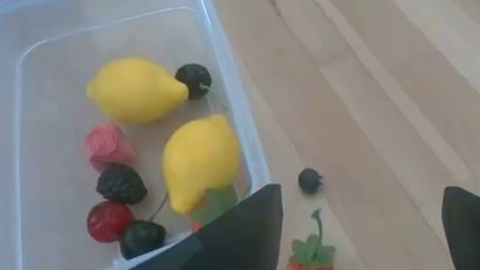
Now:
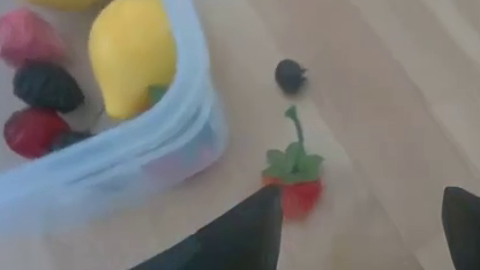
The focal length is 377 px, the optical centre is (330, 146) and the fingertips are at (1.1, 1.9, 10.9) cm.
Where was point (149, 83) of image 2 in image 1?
[207, 186]
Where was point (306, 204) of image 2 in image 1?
out of view
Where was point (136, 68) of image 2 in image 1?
[199, 175]
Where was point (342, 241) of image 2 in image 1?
out of view
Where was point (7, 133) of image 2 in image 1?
[89, 222]
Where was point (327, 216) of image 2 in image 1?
out of view
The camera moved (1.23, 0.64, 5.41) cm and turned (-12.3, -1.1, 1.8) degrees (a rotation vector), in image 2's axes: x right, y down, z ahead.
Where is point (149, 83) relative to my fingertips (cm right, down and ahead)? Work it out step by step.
Same point in image 1: (207, 186)
Lens distortion: small
Without the rotation = (207, 186) rotated by (12.3, 1.1, -1.8) degrees = (215, 108)
Parallax in x = 215 - 149 = 66 px
Pixels from centre = 215 - 330 = -115 px
Depth = (focal length × move right - pixels from centre × move ahead) / parallax = (377 × 1.23 - (-115) × 5.41) / 66 = (463.71 - (-622.15)) / 66 = 1085.86 / 66 = 16.5 cm
Right of the camera = (x - centre x) × depth / focal length = (149 - 330) × 16.5 / 377 = -7.9 cm
Down from the camera = (y - centre y) × depth / focal length = (83 - 146) × 16.5 / 377 = -2.8 cm
From the fingertips = (right, down, depth) - fingertips = (-7.9, -2.8, 16.5) - (1.1, 1.9, 10.9) = (-9.0, -4.7, 5.6) cm
Between the fingers? no
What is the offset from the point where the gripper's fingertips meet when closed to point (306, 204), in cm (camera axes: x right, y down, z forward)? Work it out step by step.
Same point in image 1: out of view, so can't triangulate
Depth ≈ 17.0 cm
Right of the camera = (x - centre x) × depth / focal length = (306 - 330) × 17.0 / 377 = -1.1 cm
Down from the camera = (y - centre y) × depth / focal length = (204 - 146) × 17.0 / 377 = 2.6 cm
From the fingertips = (right, down, depth) - fingertips = (-1.1, 2.6, 17.0) - (1.1, 1.9, 10.9) = (-2.2, 0.7, 6.1) cm
Between the fingers? no
